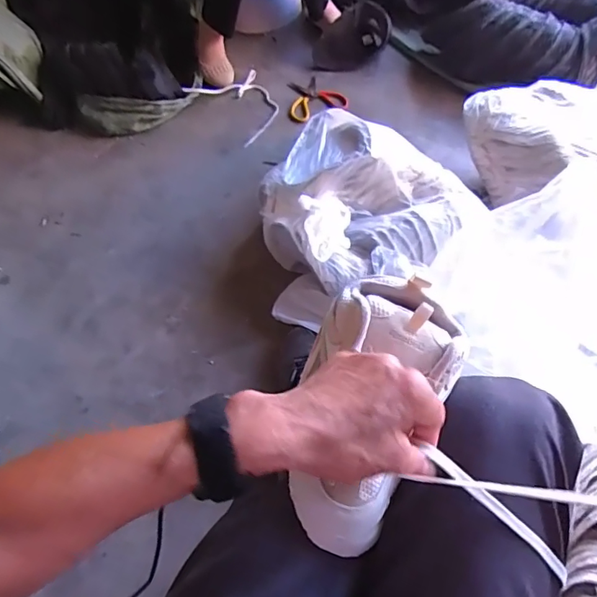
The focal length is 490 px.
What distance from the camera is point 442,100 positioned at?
1390 mm

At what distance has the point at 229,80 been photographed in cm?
142.2

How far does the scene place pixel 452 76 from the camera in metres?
1.409

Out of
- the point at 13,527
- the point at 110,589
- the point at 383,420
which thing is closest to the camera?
the point at 13,527

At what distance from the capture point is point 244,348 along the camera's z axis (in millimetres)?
1001

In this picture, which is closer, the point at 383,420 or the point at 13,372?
the point at 383,420

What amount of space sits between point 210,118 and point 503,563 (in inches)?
51.96

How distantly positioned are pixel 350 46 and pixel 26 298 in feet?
3.625

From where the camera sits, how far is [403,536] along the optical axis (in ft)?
1.222

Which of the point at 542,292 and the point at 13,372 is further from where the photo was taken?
the point at 13,372

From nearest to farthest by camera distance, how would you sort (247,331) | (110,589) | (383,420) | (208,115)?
(383,420) < (110,589) < (247,331) < (208,115)

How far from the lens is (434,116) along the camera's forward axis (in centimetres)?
136.9

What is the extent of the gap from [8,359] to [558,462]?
44.60 inches

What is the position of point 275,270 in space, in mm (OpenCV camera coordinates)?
(-50, -57, 1076)

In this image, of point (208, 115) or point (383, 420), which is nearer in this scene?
point (383, 420)

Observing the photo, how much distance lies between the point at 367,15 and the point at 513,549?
58.02 inches

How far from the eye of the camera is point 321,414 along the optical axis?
29.0cm

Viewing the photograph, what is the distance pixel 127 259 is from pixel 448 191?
2.389 ft

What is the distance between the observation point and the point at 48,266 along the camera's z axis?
1141mm

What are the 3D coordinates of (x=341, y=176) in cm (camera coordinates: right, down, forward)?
(8.3, -23.0, 96.1)

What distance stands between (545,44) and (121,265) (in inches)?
45.90

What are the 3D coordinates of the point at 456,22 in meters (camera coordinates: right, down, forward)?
(0.410, -0.710, 1.333)

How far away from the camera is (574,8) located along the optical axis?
4.365ft
